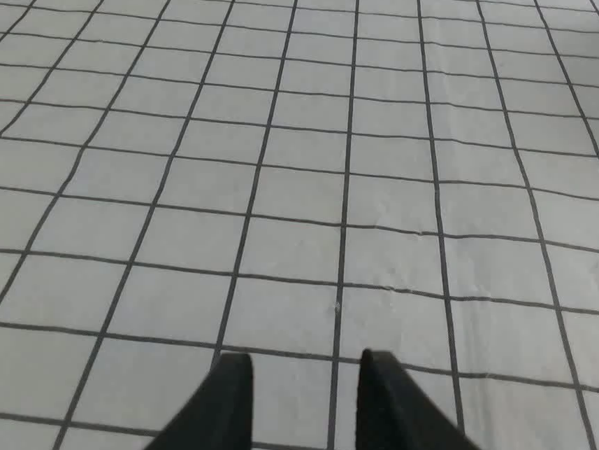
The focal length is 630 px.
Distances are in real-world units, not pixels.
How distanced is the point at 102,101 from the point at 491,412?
286mm

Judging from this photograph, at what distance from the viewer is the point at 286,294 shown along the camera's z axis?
28.5cm

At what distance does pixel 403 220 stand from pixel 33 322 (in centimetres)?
18.3

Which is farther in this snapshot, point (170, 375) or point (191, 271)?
point (191, 271)

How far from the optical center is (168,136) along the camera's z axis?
0.368 meters

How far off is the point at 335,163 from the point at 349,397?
151 millimetres

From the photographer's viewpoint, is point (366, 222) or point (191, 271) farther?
point (366, 222)

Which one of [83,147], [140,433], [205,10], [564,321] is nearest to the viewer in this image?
[140,433]

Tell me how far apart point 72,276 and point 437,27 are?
34.2 centimetres

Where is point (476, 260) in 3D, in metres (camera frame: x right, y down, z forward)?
(0.086, 0.017, 0.308)

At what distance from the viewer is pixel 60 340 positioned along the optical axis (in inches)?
10.17

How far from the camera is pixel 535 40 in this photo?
484mm

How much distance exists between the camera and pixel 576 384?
0.260 m

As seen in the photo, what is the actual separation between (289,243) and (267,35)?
0.218m

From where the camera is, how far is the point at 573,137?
1.285 ft

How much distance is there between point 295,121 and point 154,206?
11.1 cm

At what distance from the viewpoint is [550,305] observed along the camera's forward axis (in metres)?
0.290

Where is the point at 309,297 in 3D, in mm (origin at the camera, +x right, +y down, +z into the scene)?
(5, 33, 284)

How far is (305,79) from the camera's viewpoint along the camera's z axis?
424 millimetres

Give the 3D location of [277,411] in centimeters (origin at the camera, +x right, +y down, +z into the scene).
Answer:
(-0.8, 7.2, 24.1)

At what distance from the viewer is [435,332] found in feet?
0.902

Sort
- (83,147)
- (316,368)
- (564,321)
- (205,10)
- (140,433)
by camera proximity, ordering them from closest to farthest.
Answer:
1. (140,433)
2. (316,368)
3. (564,321)
4. (83,147)
5. (205,10)
